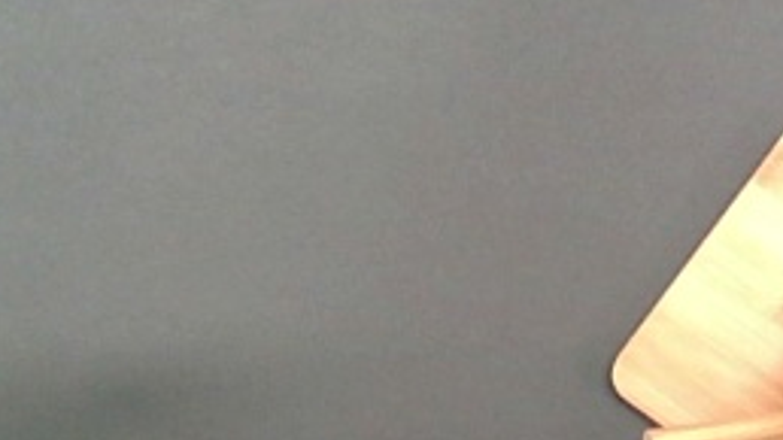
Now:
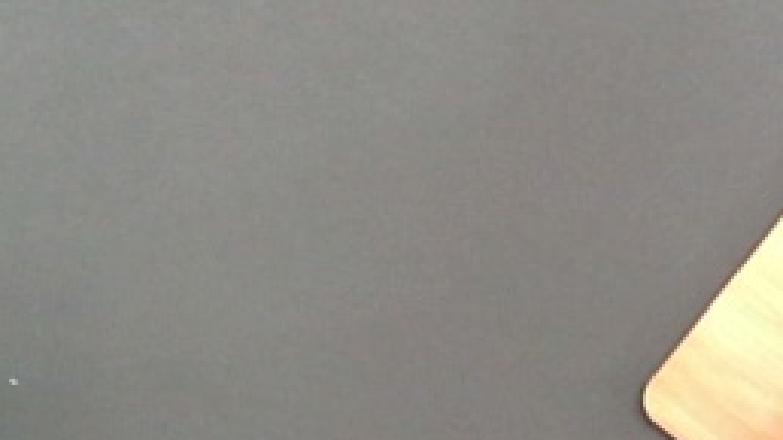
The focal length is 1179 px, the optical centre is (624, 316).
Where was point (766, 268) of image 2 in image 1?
[730, 239]
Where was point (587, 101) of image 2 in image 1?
[543, 75]
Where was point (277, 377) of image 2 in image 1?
[243, 365]
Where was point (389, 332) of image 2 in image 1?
[353, 315]
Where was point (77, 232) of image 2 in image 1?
[36, 225]
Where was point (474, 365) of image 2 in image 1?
[440, 346]
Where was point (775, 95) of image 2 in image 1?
[733, 62]
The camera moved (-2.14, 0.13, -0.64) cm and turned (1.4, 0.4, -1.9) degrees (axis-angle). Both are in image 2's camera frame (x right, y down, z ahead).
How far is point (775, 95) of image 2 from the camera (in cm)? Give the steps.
Same point in image 1: (733, 62)
Lens distortion: small
Without the rotation = (733, 62) rotated by (-1.4, -0.4, 1.9) degrees = (732, 96)
Parallax in x = 732 - 775 = -43 px
Pixels from centre = 732 - 624 = 108 px
Depth = (focal length * move right - pixels from centre * move ahead) / parallax = (1179 * (-2.14) - 108 * (-0.64)) / (-43) = (-2523.06 - (-69.12)) / (-43) = -2453.94 / (-43) = 57.1 cm
